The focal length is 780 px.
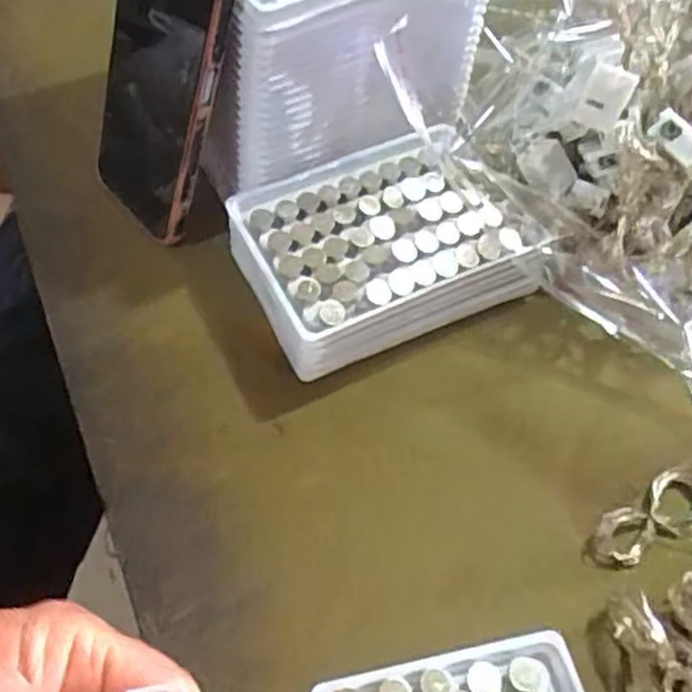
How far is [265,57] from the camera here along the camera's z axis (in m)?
0.336

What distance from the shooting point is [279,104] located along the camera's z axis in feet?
1.202

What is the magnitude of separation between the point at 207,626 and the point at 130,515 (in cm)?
5.8

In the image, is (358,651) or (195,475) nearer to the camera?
(358,651)

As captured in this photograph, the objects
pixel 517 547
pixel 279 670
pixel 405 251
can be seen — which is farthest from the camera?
pixel 405 251

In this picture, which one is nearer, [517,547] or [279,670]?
[279,670]

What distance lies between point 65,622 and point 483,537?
0.164m

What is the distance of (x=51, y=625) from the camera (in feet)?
0.842

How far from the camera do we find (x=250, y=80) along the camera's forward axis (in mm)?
351

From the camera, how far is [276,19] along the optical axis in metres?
0.313

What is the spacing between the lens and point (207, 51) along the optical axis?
335mm

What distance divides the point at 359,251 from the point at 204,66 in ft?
0.360

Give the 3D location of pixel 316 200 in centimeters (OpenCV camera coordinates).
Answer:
(-1.5, -7.1, 37.4)

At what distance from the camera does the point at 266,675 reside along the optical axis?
0.968 feet

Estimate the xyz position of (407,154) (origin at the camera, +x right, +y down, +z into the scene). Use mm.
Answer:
(31, -98, 395)

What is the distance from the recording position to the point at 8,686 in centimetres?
23.3

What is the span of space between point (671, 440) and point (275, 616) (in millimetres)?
185

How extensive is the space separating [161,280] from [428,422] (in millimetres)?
156

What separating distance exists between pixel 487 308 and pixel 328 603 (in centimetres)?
15.9

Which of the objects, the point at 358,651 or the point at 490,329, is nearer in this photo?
the point at 358,651

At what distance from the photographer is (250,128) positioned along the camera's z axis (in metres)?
0.374

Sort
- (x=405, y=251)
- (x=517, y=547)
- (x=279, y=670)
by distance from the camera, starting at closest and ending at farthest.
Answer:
(x=279, y=670)
(x=517, y=547)
(x=405, y=251)

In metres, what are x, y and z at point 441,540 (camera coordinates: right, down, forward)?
(0.037, 0.077, 0.323)
